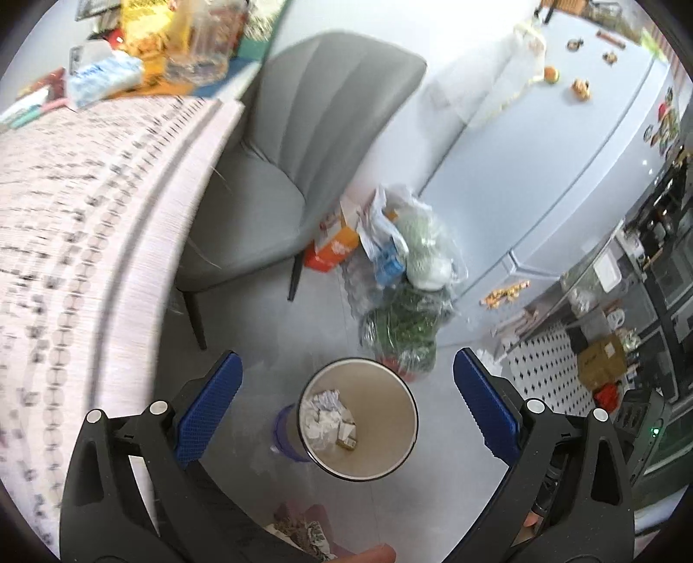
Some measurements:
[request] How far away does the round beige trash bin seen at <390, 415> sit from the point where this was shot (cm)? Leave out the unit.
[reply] 53.0
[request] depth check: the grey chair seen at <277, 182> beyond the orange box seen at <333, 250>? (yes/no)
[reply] no
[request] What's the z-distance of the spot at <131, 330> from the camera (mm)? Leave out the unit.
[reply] 110
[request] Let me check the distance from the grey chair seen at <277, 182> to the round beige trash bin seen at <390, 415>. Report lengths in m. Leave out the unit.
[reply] 0.663
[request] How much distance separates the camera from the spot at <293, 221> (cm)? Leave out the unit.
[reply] 62.5
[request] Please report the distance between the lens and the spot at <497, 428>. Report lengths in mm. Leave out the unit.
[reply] 67
